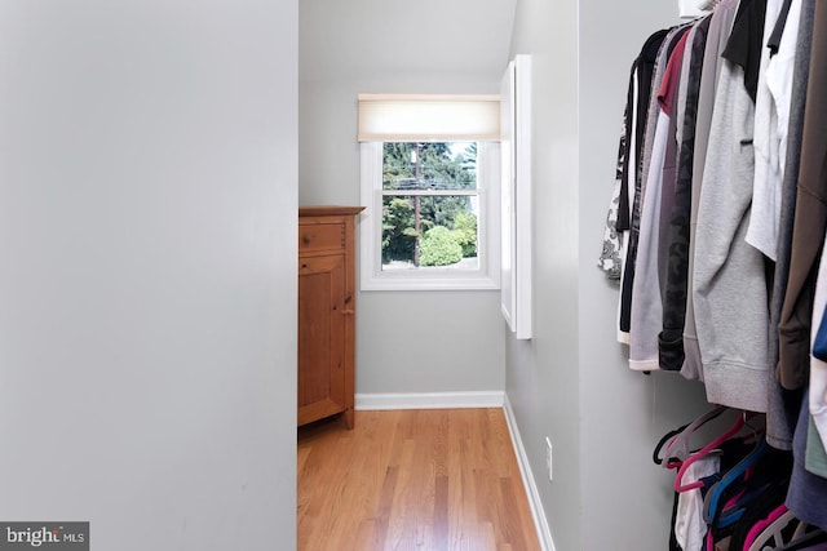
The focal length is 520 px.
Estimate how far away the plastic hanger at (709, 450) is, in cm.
121.6
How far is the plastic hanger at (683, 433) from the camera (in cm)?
130.1
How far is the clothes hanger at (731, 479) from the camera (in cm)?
110.7
